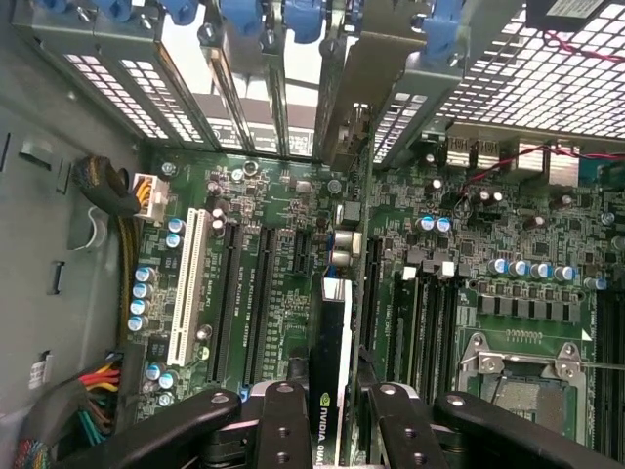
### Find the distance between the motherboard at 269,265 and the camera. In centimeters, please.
22.4

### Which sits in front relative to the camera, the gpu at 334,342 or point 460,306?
gpu at 334,342

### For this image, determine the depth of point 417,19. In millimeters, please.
114

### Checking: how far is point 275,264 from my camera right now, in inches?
8.9

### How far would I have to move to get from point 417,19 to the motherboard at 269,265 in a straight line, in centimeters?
14.8

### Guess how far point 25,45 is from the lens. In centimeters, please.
13.2

